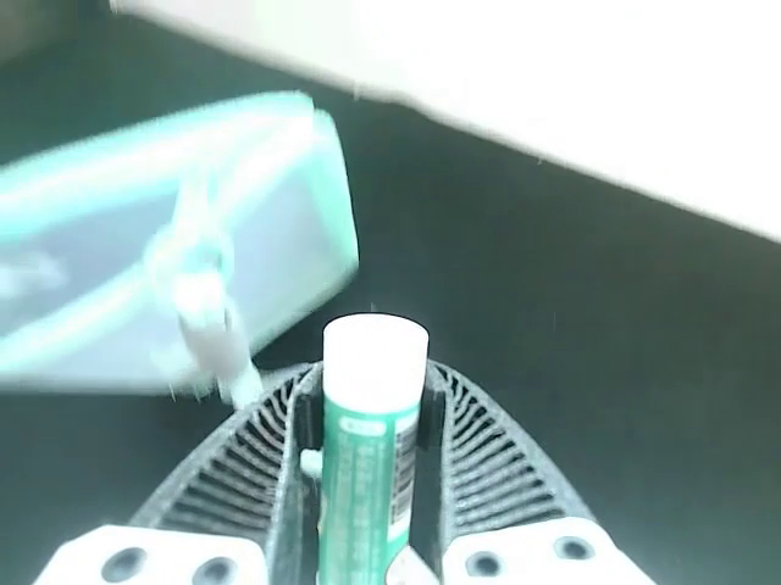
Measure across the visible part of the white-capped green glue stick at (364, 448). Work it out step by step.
Real size ≈ 2.1 cm
Edge pixels: (323, 448), (415, 450)
Apparent size = √((415 - 323)² + (450 - 448)²) = 92 px
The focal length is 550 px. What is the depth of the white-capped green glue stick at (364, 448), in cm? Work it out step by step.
Depth = focal length · real size / apparent size = 550 · 2.1 / 92 = 12.6 cm
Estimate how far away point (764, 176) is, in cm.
41.0
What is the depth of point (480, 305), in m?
0.39
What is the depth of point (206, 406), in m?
0.35
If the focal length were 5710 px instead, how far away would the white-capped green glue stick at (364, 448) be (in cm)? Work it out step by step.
Depth = focal length · real size / apparent size = 5710 · 2.1 / 92 = 130.3 cm
